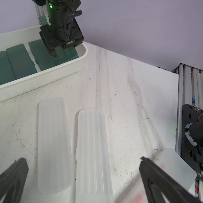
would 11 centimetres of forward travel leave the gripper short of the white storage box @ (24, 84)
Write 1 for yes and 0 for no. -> 1
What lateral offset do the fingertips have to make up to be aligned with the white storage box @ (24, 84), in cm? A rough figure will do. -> Left 18 centimetres
